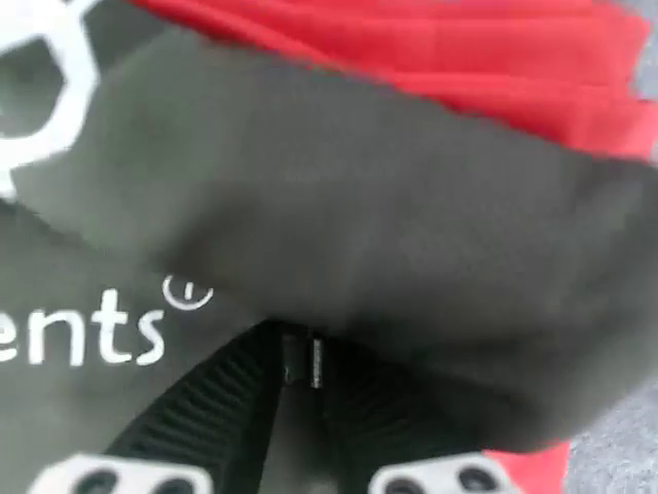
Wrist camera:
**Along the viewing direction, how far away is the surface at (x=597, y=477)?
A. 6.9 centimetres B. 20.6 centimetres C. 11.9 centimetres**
B.

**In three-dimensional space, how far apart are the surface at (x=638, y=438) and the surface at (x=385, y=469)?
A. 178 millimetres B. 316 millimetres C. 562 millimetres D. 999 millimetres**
A.

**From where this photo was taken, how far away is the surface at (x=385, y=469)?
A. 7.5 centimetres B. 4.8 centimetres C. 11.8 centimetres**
A.

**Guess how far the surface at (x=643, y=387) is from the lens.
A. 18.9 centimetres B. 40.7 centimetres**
A.

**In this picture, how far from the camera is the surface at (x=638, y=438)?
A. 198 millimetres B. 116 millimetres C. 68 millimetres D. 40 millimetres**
A.

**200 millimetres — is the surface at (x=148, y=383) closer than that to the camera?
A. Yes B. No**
A.

